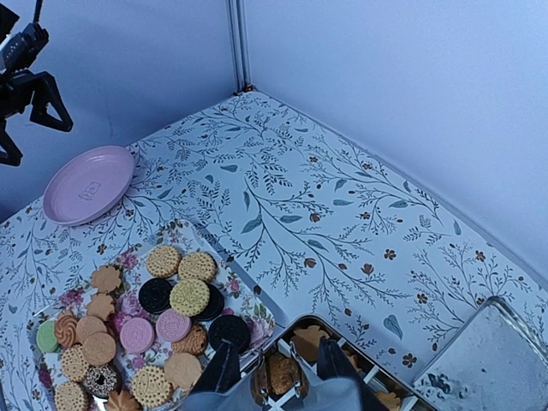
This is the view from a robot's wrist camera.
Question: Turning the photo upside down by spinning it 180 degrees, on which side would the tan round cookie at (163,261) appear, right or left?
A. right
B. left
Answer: A

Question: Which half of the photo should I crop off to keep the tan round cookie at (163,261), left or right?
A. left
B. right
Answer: B

